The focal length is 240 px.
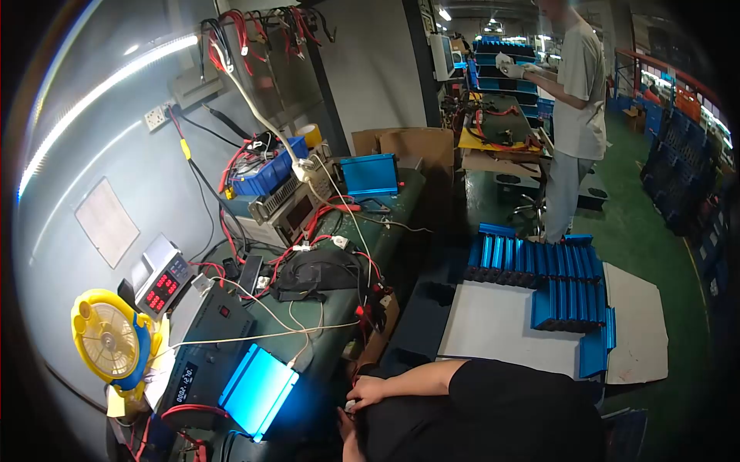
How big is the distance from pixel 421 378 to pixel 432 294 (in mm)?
875

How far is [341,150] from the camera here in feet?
5.512

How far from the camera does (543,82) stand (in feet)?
2.129

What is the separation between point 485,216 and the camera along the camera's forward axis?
5.740 feet

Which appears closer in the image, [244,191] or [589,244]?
[244,191]

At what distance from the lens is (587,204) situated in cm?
161.2

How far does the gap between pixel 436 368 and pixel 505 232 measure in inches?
40.97

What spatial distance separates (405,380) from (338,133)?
157.9 centimetres

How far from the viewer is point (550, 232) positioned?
1230 mm

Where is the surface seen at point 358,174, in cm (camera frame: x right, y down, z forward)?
(-9.3, -23.4, 94.4)

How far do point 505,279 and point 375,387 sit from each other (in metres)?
0.903

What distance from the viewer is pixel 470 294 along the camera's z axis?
3.901 ft

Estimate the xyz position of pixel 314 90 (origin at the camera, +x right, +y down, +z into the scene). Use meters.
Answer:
(-0.468, -0.991, 1.394)

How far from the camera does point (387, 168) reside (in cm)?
90.4

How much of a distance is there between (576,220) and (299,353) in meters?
2.137

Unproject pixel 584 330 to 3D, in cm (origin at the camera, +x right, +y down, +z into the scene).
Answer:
(106.3, 51.2, 80.5)

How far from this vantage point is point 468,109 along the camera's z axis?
53.48 inches

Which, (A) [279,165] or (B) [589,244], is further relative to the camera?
(B) [589,244]

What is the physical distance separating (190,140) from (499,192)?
217.7 centimetres

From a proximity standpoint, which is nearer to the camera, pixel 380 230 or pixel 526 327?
pixel 380 230

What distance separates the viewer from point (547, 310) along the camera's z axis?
0.867 m
